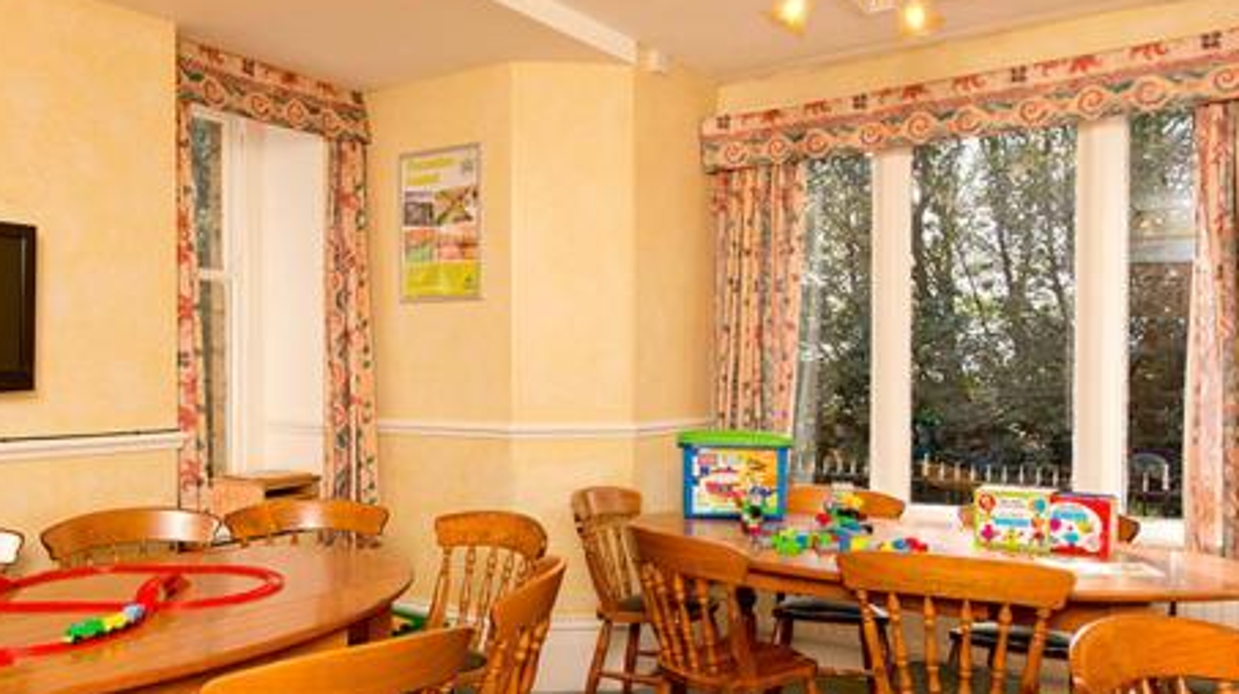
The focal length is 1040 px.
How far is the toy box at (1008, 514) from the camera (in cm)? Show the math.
Edge pixels: (973, 518), (1048, 518)
Real size ≈ 21.9 cm
Size in pixels = 1048 - 973 = 75 px
Distance from the camera = focal length * real size / size in pixels = 1040 * 21.9 / 75 = 303.7 cm
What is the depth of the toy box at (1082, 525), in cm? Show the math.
Edge pixels: (1047, 524), (1117, 524)
Real size ≈ 19.8 cm
Size in pixels = 1117 - 1047 = 70 px
Distance from the camera = focal length * real size / size in pixels = 1040 * 19.8 / 70 = 294.2 cm
